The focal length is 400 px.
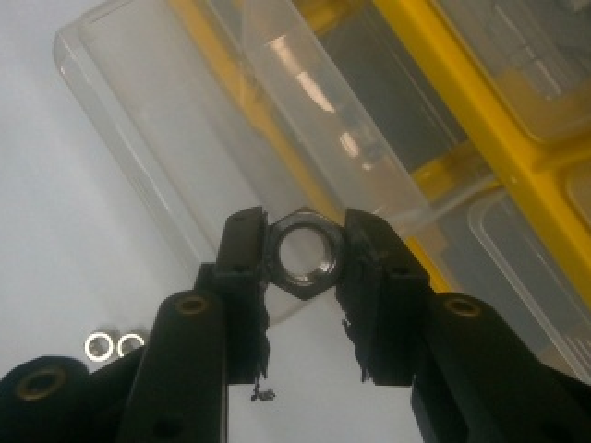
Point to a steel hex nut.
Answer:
(301, 251)

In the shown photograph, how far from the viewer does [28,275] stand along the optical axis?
28.9 cm

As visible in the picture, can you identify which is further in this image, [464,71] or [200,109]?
[200,109]

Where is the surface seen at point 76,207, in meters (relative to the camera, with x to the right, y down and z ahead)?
(-0.172, -0.011, 0.302)

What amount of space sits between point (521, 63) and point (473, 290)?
118mm

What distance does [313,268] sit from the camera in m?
0.093

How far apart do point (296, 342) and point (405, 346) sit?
254 mm

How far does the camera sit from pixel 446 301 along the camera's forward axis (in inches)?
3.02

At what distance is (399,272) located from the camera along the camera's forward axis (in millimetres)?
79

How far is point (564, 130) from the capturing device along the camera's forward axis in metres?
0.117

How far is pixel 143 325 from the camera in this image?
0.302 meters

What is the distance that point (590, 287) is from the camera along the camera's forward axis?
131mm

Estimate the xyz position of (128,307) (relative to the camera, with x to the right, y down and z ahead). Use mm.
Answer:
(-129, 67, 301)

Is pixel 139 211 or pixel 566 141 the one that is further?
pixel 139 211

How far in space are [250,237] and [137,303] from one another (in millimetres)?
249

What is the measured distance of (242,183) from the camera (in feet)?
1.077

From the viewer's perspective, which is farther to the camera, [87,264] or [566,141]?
[87,264]

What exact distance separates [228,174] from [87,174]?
11.1cm
